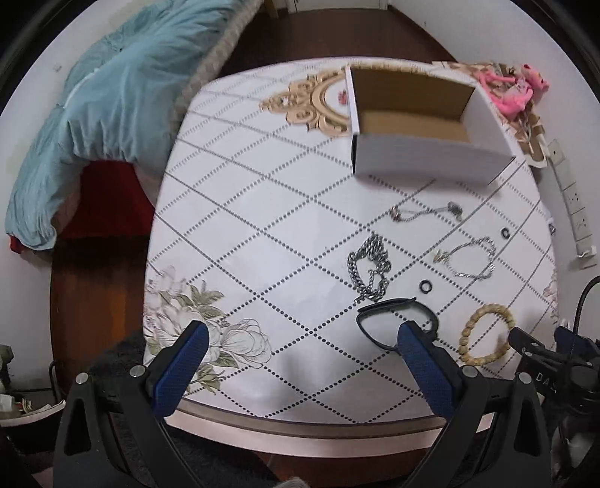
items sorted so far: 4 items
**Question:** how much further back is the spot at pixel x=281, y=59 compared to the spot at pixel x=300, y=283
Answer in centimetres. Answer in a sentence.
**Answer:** The spot at pixel x=281, y=59 is 71.5 centimetres farther back.

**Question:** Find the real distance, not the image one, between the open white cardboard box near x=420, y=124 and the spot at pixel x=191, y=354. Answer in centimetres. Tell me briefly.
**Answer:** Best guess: 33.6 centimetres.

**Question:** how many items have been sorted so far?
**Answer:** 4 items have been sorted so far.

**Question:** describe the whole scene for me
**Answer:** A table with a white patterned cover stands in a room, with bracelets, chains, small dark rings and a box laid out on it. A bed or seat with light blue fabric is at the upper left, and a power strip is on the right. Dark gripper fingers with blue pads reach in from the bottom.

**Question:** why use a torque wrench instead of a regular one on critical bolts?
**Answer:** It lets you tighten the bolt to a set torque so it's neither too loose nor overtightened.

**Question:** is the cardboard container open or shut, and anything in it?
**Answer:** open, looks empty

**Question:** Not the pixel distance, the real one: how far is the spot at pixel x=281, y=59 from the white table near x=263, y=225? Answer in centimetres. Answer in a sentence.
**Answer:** My estimate is 127.1 centimetres.

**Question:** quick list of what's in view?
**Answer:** box, silver chains, beaded bracelet, black band, small rings, pink item, blue bedding, power strip, gripper

